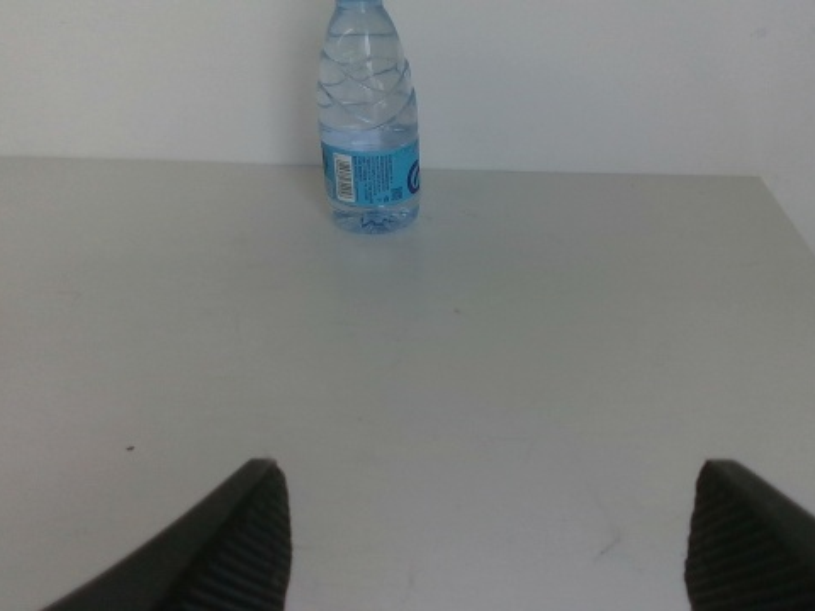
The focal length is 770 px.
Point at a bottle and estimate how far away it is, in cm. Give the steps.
Pixel: (367, 100)
Edge pixels: (319, 119), (417, 113)
Size in pixels = √((417 - 319)² + (119 - 113)²) = 98 px
Actual size ≈ 6.5 cm
Distance = focal length × actual size / size in pixels = 770 × 6.5 / 98 = 51.1 cm
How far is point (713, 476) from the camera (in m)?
0.108
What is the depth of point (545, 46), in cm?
58.4
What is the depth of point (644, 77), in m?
0.590
